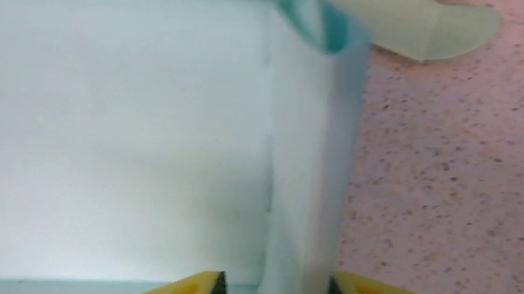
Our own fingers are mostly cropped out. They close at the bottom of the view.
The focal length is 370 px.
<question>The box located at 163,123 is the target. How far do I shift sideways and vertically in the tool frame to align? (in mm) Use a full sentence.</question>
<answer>The in-plane displacement from the gripper axis to the box located at 163,123 amounts to 33 millimetres to the left and 33 millimetres up.</answer>
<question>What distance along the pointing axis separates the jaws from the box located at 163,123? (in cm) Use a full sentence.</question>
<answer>In the gripper's forward direction, the gap from the tips to the box located at 163,123 measures 3.2 centimetres.</answer>
